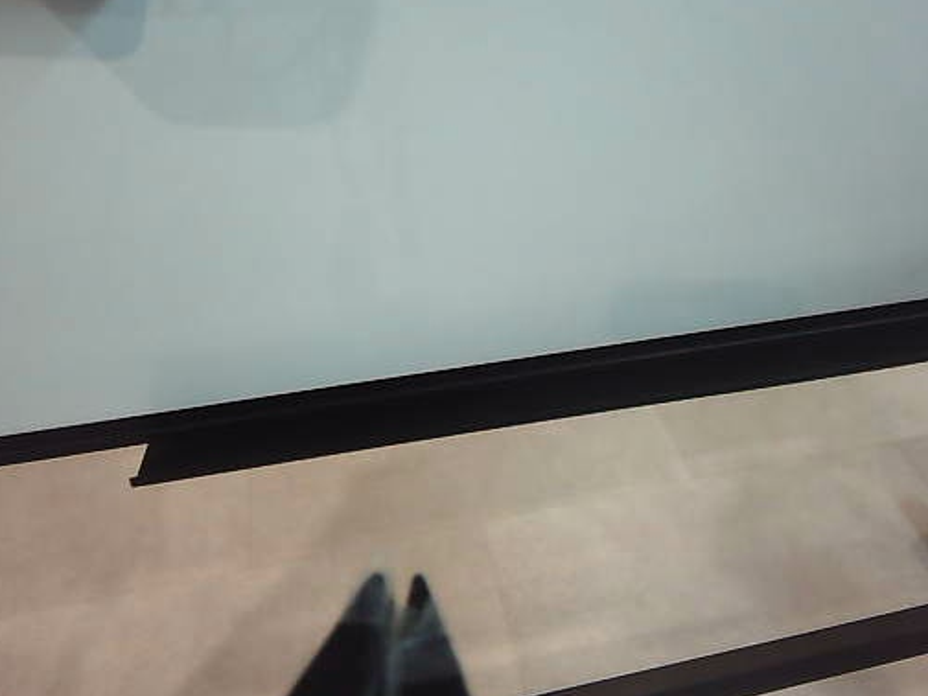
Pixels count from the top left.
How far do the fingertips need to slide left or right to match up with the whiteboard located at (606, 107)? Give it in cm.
right 5.7 cm
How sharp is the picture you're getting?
It's rather soft overall, with the gripper tips looking blurry and little fine detail showing.
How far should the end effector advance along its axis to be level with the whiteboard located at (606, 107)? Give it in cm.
approximately 24.6 cm
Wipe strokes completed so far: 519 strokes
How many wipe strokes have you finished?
I've completed 519 wipe strokes so far.
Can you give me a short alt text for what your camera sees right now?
A tilted view of a pale, glossy board with a black ledge along its edge, above a beige surface, with two dark gripper tips at the bottom.
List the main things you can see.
I can see a pale bluish-grey panel, a black ledge along its edge, a beige surface, a dark strip in the lower right corner and my two dark gripper tips.
